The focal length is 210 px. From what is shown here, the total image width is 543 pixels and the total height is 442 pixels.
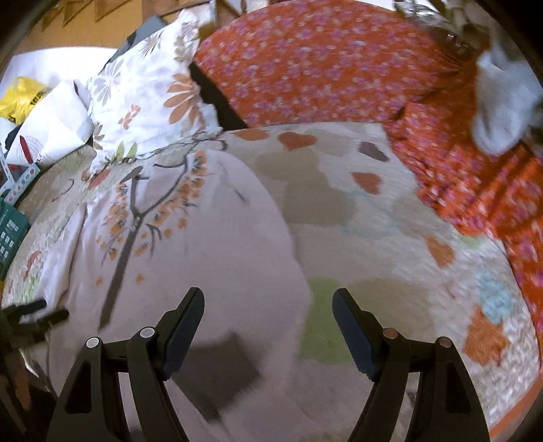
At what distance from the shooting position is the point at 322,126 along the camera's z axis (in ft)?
1.61

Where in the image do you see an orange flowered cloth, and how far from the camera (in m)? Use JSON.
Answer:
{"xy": [322, 65], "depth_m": 0.393}

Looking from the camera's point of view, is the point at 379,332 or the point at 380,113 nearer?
the point at 379,332

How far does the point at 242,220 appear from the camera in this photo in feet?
0.88

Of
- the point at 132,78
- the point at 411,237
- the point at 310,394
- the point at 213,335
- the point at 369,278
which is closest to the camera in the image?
the point at 310,394

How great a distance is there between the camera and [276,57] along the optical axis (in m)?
0.39

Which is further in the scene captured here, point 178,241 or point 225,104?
point 225,104

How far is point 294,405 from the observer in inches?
5.16

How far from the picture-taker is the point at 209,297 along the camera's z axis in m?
0.20

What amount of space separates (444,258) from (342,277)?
164 mm

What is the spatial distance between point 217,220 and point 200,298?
17.8 centimetres

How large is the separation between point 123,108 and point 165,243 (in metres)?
0.48

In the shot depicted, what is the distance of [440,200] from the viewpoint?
26.8cm

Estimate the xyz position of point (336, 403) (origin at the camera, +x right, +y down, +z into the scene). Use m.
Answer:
(0.057, 0.144, 0.127)

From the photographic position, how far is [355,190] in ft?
1.05

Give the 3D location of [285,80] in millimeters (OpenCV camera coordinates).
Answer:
(44, -398, 438)

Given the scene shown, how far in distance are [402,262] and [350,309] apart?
0.613 ft

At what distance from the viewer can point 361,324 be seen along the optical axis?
0.08 m

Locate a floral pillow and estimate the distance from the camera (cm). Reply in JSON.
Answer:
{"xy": [149, 99], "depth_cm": 39.4}
